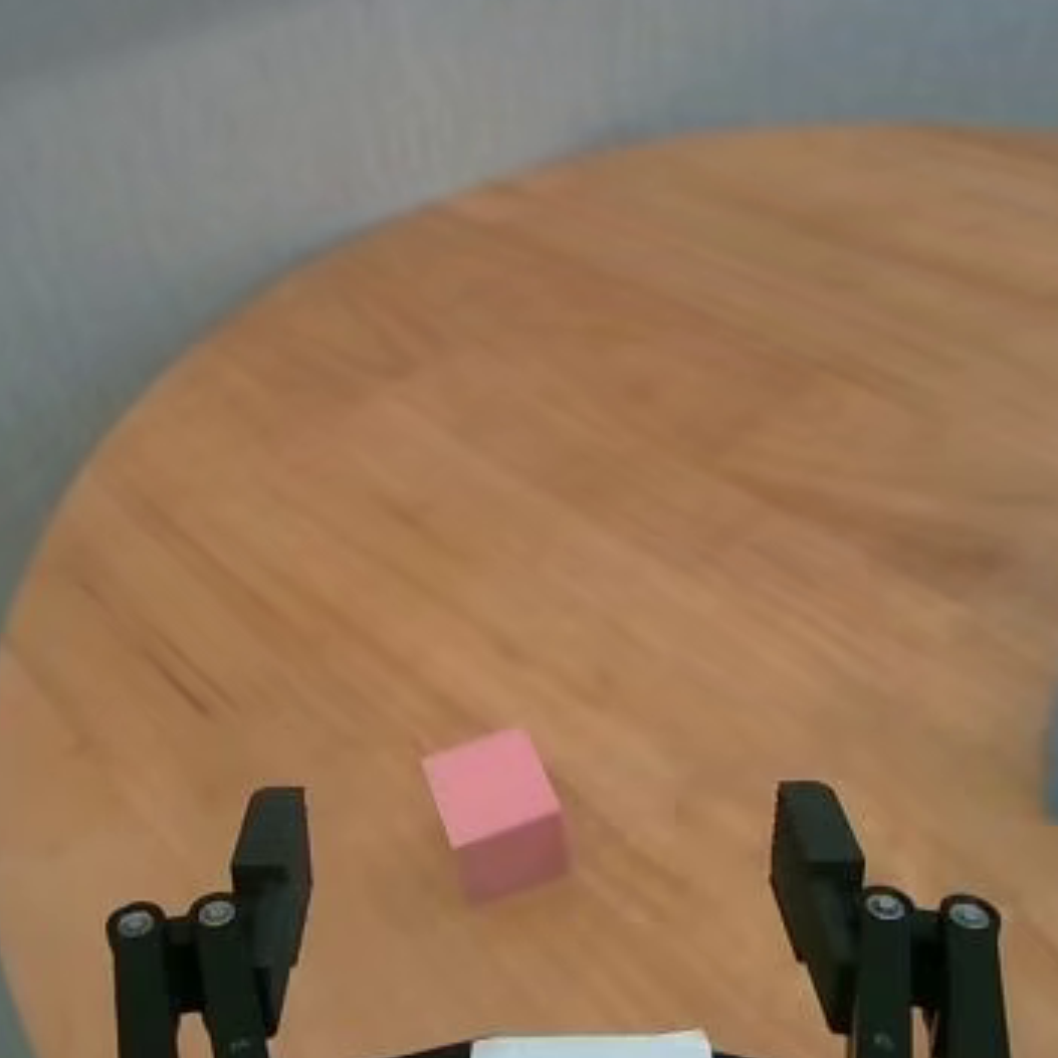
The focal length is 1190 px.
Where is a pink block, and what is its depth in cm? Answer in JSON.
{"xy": [498, 806], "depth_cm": 30.4}
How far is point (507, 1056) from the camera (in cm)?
10.8
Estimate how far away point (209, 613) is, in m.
0.413
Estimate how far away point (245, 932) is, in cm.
14.5
